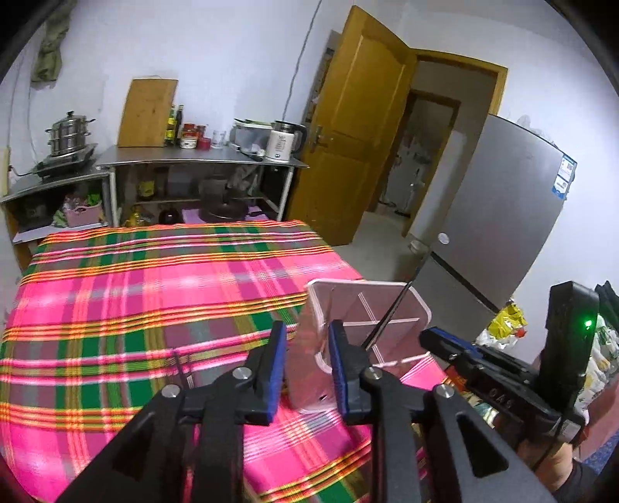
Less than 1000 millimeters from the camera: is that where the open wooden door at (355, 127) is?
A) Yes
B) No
B
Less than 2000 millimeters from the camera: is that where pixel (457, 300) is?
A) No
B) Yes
B
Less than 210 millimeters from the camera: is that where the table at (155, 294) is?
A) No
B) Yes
A
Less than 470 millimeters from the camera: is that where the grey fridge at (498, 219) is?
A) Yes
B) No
B
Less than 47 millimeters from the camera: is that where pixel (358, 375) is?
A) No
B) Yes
A
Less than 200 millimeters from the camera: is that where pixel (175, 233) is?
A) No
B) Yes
A
